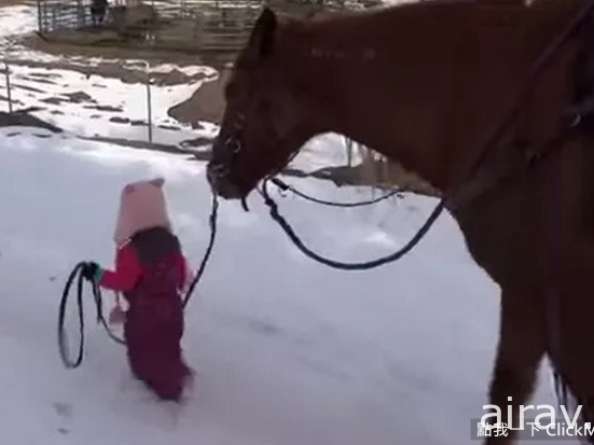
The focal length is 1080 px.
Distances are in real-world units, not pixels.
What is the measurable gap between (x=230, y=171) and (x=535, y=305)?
117 cm

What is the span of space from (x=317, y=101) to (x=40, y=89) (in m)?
12.8

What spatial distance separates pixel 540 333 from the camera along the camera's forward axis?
3.21m

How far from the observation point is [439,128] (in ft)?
10.7

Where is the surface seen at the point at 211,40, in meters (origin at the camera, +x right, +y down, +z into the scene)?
(-1.75, -3.75, 22.26)

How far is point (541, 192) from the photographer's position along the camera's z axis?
3007 mm

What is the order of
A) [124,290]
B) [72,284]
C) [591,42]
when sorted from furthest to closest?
[72,284], [124,290], [591,42]

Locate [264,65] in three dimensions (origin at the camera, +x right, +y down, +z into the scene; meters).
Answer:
(-0.10, -0.50, 3.46)

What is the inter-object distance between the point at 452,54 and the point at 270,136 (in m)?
0.69

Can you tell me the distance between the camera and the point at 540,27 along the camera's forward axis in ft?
10.0

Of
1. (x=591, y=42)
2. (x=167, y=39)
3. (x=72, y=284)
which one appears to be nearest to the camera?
(x=591, y=42)

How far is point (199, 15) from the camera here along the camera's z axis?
25.5 metres

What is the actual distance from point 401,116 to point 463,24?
345mm

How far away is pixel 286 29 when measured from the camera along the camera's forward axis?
3.46 meters

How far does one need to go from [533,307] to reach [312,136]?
95 centimetres

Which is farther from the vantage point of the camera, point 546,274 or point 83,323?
point 83,323

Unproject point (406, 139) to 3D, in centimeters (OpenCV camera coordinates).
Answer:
(34, -26, 337)

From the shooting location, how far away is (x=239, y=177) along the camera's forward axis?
3.72 m

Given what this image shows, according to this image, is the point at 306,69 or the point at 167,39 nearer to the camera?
the point at 306,69

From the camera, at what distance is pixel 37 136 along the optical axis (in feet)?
26.9

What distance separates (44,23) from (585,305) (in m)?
25.2

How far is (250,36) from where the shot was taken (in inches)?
138

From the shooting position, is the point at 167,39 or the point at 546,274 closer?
the point at 546,274
